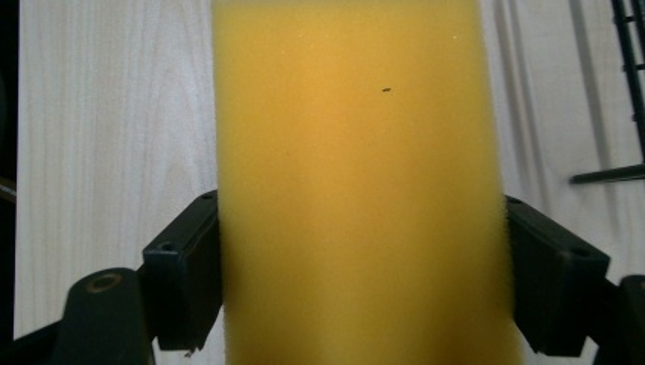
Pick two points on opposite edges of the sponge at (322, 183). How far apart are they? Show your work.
Actual span ≈ 6.5 cm
Opposite edges: (219, 186), (499, 178)
Span in the image = √((499 − 219)² + (186 − 178)²) = 280 px
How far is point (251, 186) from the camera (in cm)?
7.2
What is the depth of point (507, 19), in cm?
14.9
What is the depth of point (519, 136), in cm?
14.4
